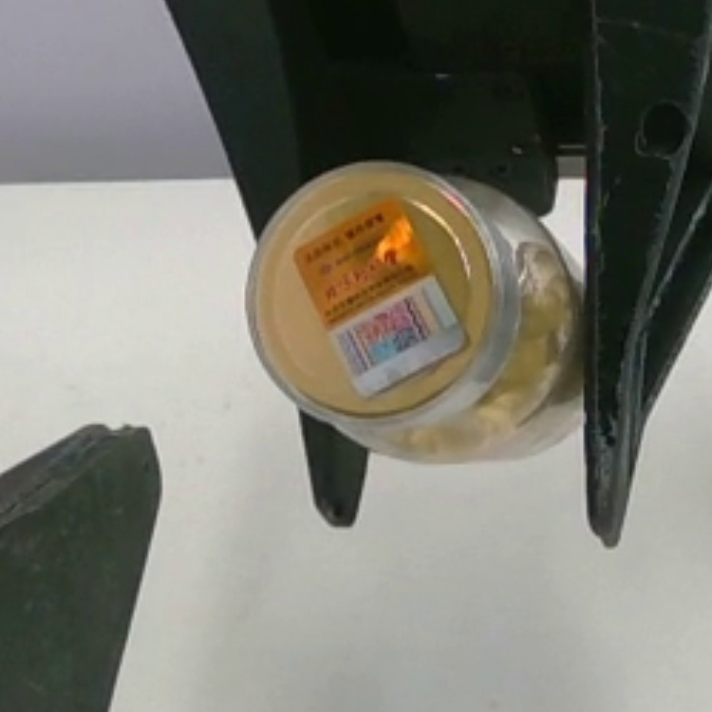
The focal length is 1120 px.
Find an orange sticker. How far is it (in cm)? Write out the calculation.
Pixel: (368, 257)
Edges: (309, 290), (414, 233)
Size in the image = √((414 − 309)² + (290 − 233)²) = 119 px
Actual size ≈ 1.7 cm
Depth = focal length × actual size / size in the image = 1120 × 1.7 / 119 = 16.0 cm
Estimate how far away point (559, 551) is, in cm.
43.6
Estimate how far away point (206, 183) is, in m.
0.670
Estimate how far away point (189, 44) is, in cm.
20.4
